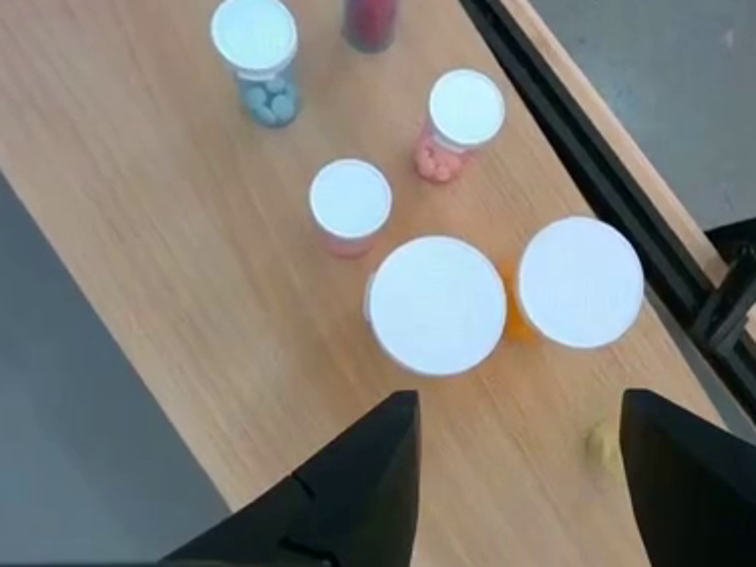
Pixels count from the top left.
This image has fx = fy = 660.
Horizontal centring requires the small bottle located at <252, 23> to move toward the right.
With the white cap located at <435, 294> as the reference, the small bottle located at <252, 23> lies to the left in the picture.
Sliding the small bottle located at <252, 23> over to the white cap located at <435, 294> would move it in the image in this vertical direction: down.
